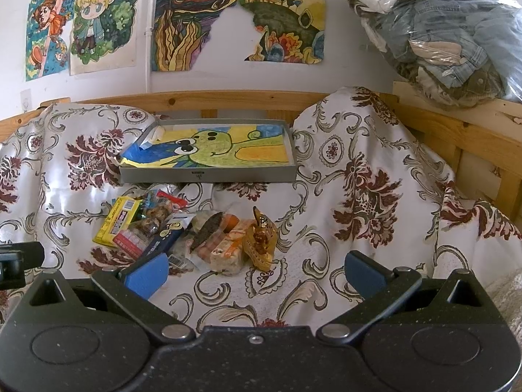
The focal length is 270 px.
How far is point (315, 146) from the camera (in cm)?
58.5
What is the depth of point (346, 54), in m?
0.751
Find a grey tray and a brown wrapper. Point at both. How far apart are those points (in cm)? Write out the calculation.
Grey tray: at (209, 176), depth ≈ 50.3 cm
Brown wrapper: at (261, 238), depth ≈ 38.5 cm
Difference in the image plane ≈ 13.3 cm
Depth difference = 50.3 - 38.5 = 11.8 cm
Straight-line distance = √(difference in the image plane² + depth difference²) = √(13.3² + 11.8²) = 17.8 cm
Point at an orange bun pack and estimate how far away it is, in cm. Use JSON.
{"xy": [229, 252], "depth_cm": 33.4}
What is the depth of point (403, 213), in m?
0.329
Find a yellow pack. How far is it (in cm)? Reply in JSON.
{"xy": [117, 221], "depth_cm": 41.3}
